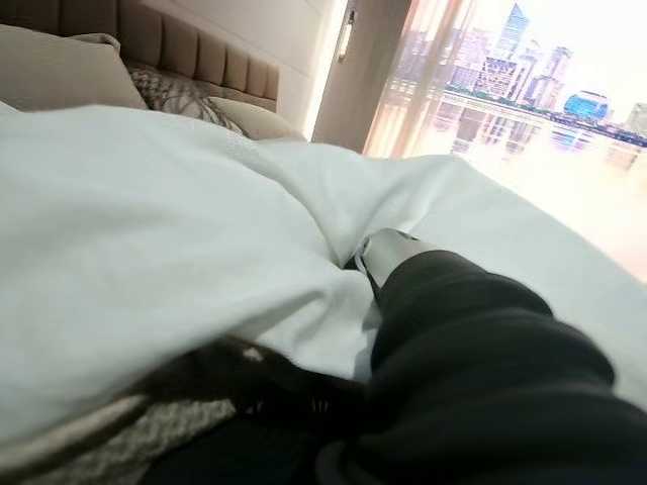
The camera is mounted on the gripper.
depth reading for pixel (512, 178)	8 feet
